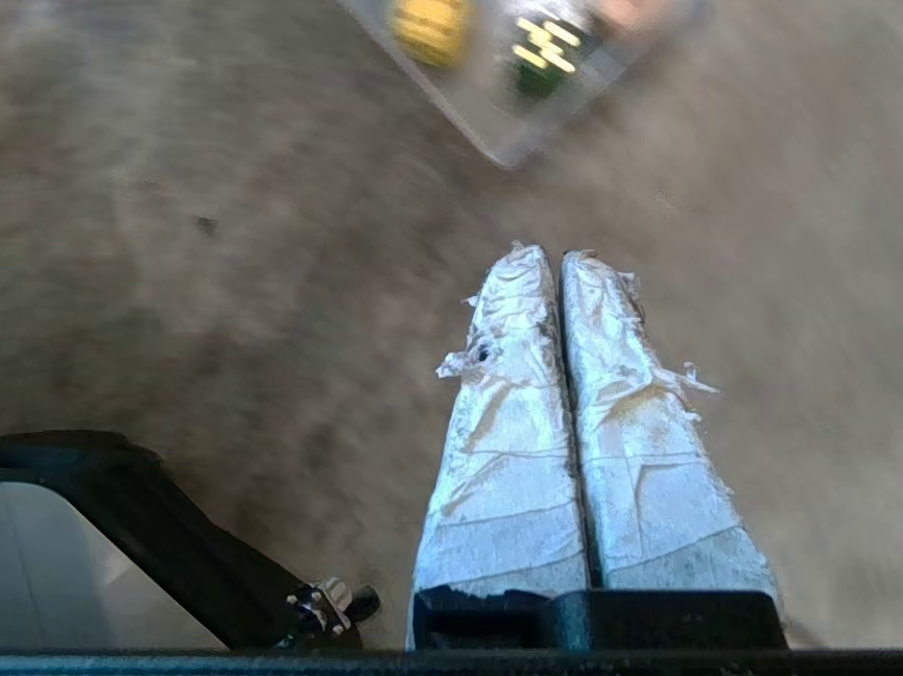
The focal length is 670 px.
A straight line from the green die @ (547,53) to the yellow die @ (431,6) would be 0.099 metres long.
